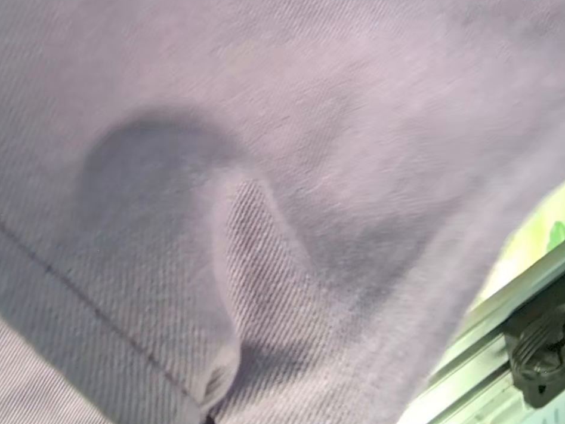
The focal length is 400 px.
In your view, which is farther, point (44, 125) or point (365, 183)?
point (365, 183)

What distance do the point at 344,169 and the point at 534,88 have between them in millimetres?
85

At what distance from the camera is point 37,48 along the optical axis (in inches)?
3.79

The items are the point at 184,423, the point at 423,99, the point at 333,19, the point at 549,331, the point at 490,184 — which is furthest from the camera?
the point at 549,331

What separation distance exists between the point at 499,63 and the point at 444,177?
42mm

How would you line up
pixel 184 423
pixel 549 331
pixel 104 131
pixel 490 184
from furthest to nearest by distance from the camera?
pixel 549 331 → pixel 490 184 → pixel 104 131 → pixel 184 423

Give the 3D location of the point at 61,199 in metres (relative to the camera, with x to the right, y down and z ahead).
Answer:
(-0.062, -0.003, 0.103)

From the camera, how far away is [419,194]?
162mm

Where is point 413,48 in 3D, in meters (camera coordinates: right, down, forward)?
(0.042, -0.052, 0.147)

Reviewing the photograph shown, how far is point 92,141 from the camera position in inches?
4.20

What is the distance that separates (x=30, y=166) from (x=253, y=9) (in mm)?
79

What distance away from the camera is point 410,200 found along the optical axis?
160 millimetres

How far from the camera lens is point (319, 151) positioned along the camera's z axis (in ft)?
0.457

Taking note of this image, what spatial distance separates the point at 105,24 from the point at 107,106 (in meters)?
0.021

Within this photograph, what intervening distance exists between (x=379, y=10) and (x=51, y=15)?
0.102m

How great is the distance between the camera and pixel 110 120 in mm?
108

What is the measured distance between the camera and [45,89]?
0.324 ft

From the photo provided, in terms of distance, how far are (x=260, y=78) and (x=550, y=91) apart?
12.2cm

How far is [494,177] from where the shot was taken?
0.182m

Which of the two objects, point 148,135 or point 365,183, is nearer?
point 148,135

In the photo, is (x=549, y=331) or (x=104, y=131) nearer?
(x=104, y=131)

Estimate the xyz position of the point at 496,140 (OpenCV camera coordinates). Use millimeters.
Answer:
(78, -26, 176)

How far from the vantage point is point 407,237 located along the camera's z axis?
0.532 feet
